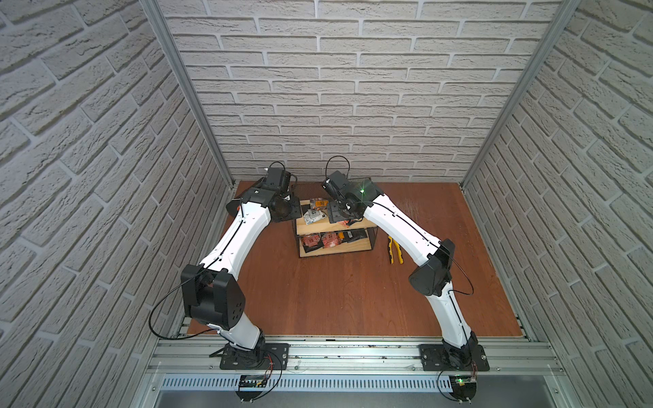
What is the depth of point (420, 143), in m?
1.093
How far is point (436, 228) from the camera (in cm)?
107.3
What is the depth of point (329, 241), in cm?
99.2
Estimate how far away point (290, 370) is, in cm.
73.7
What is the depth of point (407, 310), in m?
0.852
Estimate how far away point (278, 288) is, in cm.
89.7
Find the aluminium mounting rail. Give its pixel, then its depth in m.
(321, 361), 0.756 m
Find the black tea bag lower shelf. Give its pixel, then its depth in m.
(350, 235), 1.009 m
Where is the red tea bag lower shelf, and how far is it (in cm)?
(310, 240), 99.3 cm
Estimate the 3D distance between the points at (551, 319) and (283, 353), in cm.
84.4
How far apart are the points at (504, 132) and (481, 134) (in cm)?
8.3
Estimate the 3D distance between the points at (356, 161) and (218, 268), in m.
0.854
